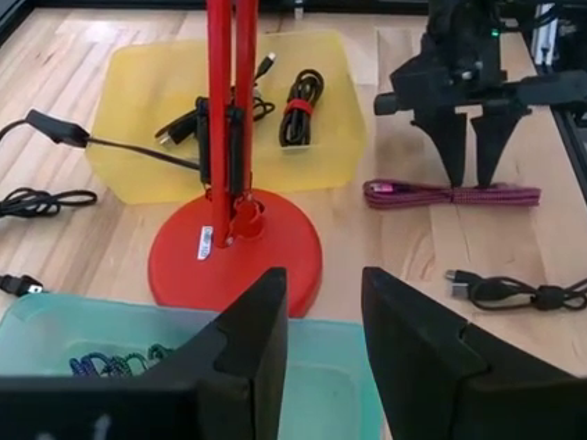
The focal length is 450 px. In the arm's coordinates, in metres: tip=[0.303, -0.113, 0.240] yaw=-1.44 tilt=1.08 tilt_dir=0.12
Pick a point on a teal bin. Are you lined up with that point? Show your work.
Teal bin: at (56, 326)
Spot straight below the gripper: below the image
Offset right in the image ~ -0.186 m
Offset up in the image ~ 0.104 m
Image right, in the arm's axes = (cos(yaw), sin(yaw)) = (cos(-1.44), sin(-1.44)) = (0.130, -0.991)
Image up, in the arm's axes = (-sin(yaw), cos(yaw)) = (0.991, 0.130)
Move = offset right * image right + offset up * image up = -0.186 * (0.130, -0.991) + 0.104 * (0.991, 0.130) = (0.079, 0.198) m
New position = tip + move = (0.303, -0.113) + (0.079, 0.198) = (0.382, 0.085) m
Distance to move = sqrt(0.079**2 + 0.198**2) = 0.213 m
Lined up (within 0.02 m)? 0.213 >= 0.02, so no
